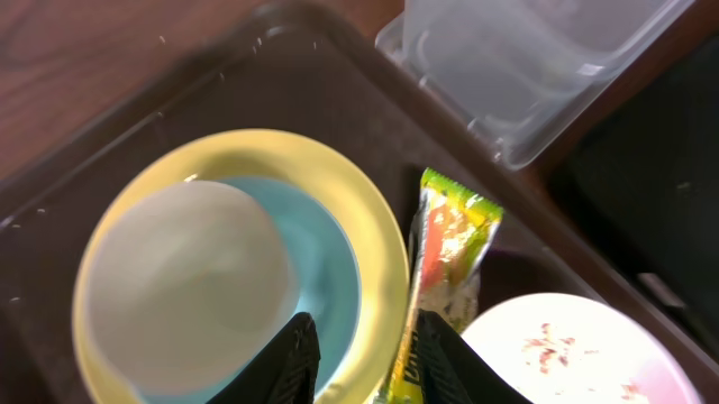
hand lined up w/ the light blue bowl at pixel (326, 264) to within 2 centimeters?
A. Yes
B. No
B
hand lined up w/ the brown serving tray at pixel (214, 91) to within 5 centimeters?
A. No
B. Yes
A
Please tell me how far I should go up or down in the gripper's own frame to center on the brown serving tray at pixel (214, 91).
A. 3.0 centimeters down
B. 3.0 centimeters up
B
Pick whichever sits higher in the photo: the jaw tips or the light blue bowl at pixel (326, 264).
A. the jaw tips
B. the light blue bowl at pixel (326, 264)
B
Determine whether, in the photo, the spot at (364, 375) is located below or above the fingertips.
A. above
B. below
B
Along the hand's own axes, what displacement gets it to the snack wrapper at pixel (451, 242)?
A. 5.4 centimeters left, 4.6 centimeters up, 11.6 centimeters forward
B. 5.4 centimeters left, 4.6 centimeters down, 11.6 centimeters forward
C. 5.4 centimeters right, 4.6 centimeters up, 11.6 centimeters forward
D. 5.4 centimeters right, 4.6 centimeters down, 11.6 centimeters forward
D
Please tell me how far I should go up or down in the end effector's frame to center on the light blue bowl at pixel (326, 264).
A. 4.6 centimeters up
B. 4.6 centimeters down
B
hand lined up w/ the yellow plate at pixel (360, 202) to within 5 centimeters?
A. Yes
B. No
A
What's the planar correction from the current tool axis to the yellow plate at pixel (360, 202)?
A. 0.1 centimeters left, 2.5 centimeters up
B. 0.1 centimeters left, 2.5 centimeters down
B
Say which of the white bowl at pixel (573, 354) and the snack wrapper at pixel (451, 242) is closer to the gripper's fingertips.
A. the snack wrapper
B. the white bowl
A
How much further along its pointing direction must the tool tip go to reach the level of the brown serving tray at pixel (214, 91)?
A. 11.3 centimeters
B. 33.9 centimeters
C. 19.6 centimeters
C
